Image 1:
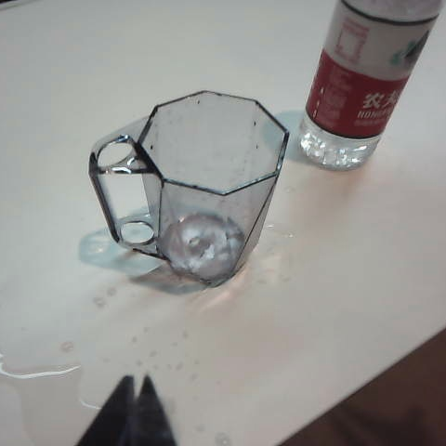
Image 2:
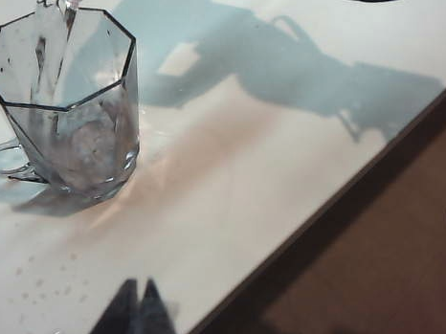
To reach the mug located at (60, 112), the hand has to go left.
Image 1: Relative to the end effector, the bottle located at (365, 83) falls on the right.
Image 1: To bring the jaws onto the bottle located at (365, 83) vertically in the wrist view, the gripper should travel two centimetres up.
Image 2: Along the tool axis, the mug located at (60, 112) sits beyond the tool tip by thirteen centimetres.
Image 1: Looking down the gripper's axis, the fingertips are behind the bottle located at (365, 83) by twenty-four centimetres.
